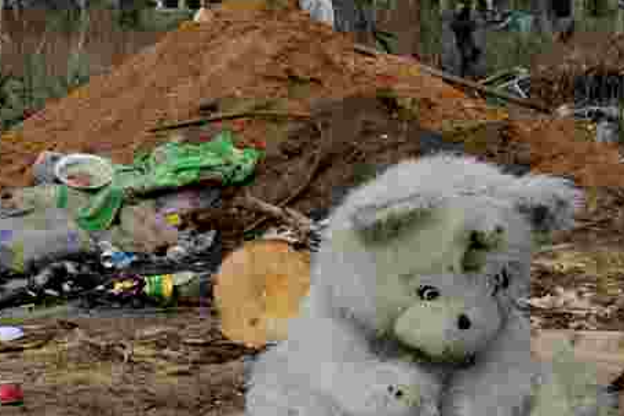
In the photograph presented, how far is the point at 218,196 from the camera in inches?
407

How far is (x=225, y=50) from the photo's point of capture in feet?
40.0

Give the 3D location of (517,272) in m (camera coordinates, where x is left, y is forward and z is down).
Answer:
(-0.52, 4.38, 0.16)

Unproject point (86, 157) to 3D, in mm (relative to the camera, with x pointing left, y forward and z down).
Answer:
(1395, 10513, -310)

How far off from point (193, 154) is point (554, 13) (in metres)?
55.3

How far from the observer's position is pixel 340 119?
10935 mm

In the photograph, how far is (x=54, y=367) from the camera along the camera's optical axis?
6944 mm

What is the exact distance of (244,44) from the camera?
12.1 meters

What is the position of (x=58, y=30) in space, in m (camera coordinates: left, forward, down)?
(2.79, 18.66, -1.95)

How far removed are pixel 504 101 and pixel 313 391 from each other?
9070mm

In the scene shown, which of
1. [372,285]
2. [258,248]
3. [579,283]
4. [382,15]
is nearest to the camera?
[372,285]

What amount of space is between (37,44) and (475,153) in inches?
271

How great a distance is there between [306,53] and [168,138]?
1.38 meters

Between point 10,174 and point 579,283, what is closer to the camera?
point 579,283

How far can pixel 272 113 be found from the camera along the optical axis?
36.8 ft

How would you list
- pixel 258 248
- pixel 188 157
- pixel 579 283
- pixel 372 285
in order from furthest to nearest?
pixel 188 157 → pixel 579 283 → pixel 258 248 → pixel 372 285

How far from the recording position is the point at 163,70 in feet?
40.3

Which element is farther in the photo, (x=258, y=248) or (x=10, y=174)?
(x=10, y=174)

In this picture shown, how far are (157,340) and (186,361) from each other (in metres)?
0.47

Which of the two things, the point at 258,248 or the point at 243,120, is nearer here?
the point at 258,248

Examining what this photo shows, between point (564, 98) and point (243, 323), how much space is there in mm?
12381

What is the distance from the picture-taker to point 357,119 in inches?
431

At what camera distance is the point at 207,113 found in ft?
37.4
